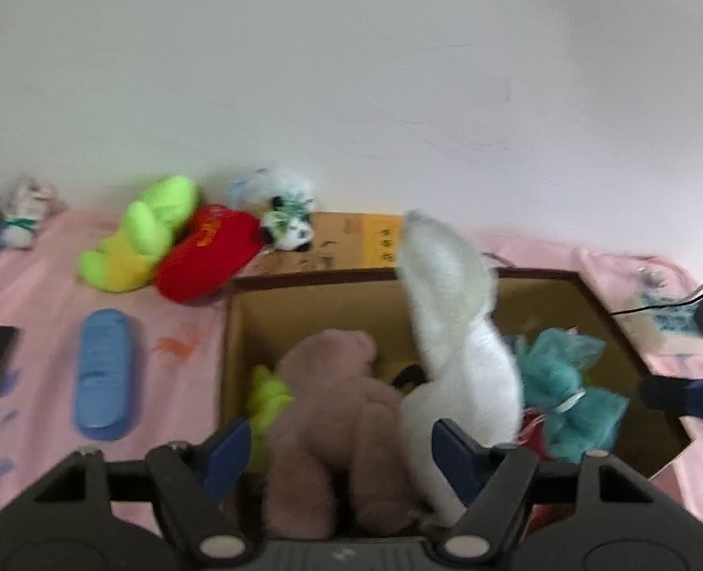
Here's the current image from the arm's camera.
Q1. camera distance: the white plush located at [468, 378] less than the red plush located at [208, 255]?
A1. Yes

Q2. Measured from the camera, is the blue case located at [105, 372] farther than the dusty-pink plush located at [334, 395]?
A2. Yes

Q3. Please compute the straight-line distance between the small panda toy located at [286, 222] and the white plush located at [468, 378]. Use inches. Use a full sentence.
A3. Measured in 3D, the distance from the small panda toy located at [286, 222] to the white plush located at [468, 378] is 14.0 inches.

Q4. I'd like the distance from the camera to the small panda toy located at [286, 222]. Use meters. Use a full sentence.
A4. The estimated depth of the small panda toy located at [286, 222] from the camera is 0.487 meters.

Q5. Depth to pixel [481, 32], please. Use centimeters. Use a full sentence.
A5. Pixel [481, 32] lies at roughly 41.6 centimeters from the camera.

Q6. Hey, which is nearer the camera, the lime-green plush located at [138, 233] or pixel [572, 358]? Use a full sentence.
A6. Comparing the lime-green plush located at [138, 233] with pixel [572, 358], the nearer to the camera is pixel [572, 358].

